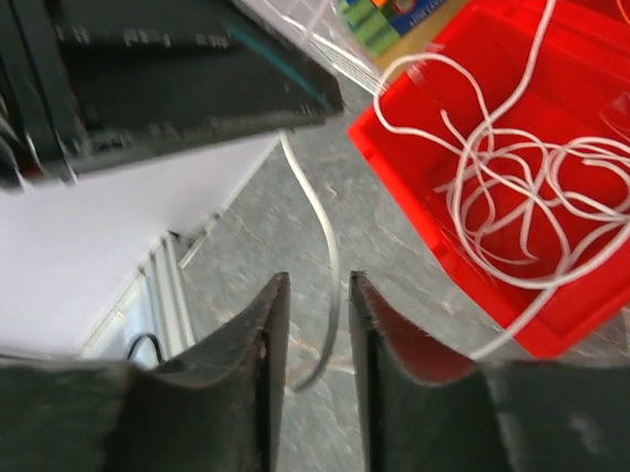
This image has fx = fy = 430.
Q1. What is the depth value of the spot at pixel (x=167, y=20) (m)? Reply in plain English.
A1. 0.107 m.

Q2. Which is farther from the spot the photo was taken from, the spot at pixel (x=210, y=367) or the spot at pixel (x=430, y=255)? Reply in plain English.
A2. The spot at pixel (x=430, y=255) is farther.

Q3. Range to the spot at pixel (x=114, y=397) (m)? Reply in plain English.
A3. Close to 0.033 m.

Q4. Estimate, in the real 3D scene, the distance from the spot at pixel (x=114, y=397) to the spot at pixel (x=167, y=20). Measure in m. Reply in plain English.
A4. Straight line: 0.101 m.

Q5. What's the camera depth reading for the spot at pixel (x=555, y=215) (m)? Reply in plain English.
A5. I'd say 0.246 m.

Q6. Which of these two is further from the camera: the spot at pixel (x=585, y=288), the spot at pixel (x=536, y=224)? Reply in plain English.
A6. The spot at pixel (x=536, y=224) is the more distant one.

